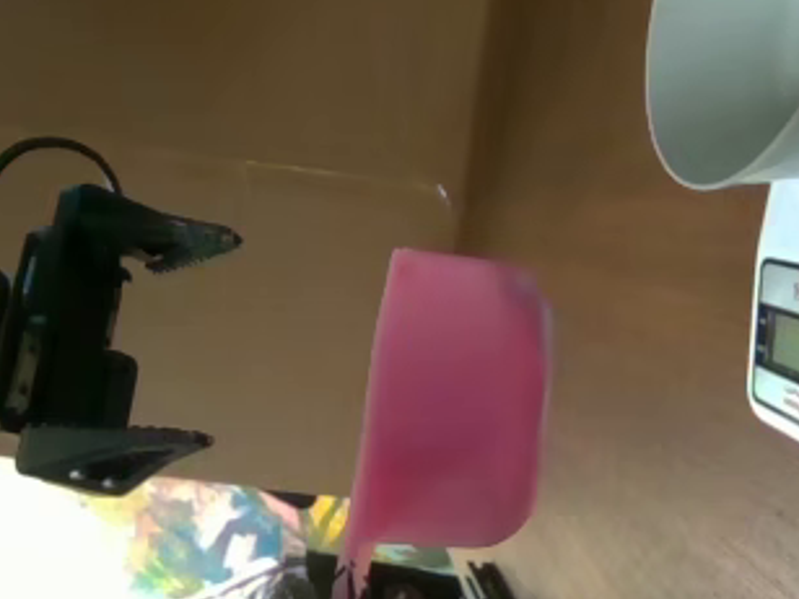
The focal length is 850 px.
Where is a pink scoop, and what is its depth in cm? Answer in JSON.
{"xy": [460, 348], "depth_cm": 10.9}
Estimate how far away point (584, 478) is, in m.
0.538
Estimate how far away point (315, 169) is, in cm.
101.1
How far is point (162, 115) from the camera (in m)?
0.994
